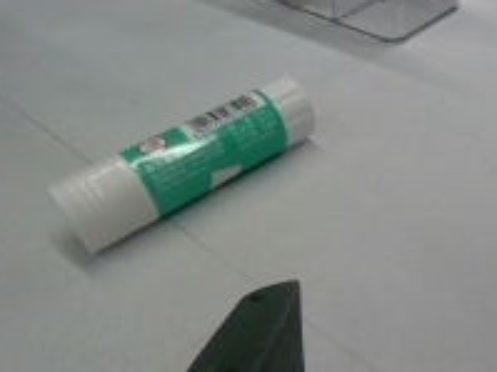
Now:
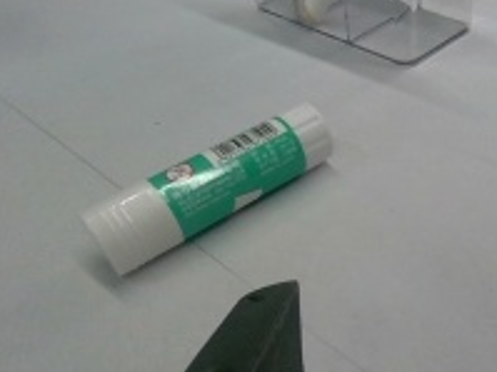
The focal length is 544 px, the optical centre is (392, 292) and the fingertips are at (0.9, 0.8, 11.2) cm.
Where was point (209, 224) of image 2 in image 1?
[185, 201]
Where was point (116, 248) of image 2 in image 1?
[87, 225]
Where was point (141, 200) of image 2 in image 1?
[112, 175]
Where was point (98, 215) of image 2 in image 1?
[67, 190]
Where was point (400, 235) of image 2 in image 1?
[386, 212]
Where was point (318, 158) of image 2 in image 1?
[300, 134]
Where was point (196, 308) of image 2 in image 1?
[170, 286]
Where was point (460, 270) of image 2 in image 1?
[448, 247]
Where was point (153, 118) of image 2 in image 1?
[131, 96]
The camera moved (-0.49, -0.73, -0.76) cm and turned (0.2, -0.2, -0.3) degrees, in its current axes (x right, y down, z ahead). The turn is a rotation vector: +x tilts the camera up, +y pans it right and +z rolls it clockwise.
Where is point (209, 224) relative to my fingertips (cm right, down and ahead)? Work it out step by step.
In image 1: (185, 201)
Lens distortion: small
Without the rotation = (185, 201) rotated by (-0.2, 0.2, 0.3) degrees = (188, 202)
Disparity in y = 202 − 224 = -22 px
Pixels from centre = 202 − 292 = -90 px
Depth = (focal length × move down − pixels from centre × move ahead) ÷ disparity = (544 × (-0.73) − (-90) × (-0.76)) ÷ (-22) = (-397.12 − 68.4) ÷ (-22) = -465.52 ÷ (-22) = 21.2 cm
Right of the camera = (x − centre x) × depth ÷ focal length = (209 − 392) × 21.2 ÷ 544 = -7.1 cm
Down from the camera = (y − centre y) × depth ÷ focal length = (224 − 292) × 21.2 ÷ 544 = -2.6 cm
From the fingertips = (right, down, depth) − fingertips = (-7.1, -2.6, 21.2) − (0.9, 0.8, 11.2) = (-8.0, -3.4, 10.0) cm
Is that point where the fingertips would close? no
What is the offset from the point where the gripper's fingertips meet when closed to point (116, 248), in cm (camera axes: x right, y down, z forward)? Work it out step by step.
In image 1: (87, 225)
Lens distortion: small
Without the rotation = (87, 225) rotated by (-0.2, 0.2, 0.3) degrees = (90, 225)
Disparity in x = 90 − 116 = -26 px
Pixels from centre = 90 − 392 = -302 px
Depth = (focal length × move right − pixels from centre × move ahead) ÷ disparity = (544 × (-0.49) − (-302) × (-0.76)) ÷ (-26) = (-266.56 − 229.52) ÷ (-26) = -496.08 ÷ (-26) = 19.1 cm
Right of the camera = (x − centre x) × depth ÷ focal length = (116 − 392) × 19.1 ÷ 544 = -9.7 cm
Down from the camera = (y − centre y) × depth ÷ focal length = (248 − 292) × 19.1 ÷ 544 = -1.5 cm
From the fingertips = (right, down, depth) − fingertips = (-9.7, -1.5, 19.1) − (0.9, 0.8, 11.2) = (-10.6, -2.3, 7.9) cm
Is that point where the fingertips would close? no
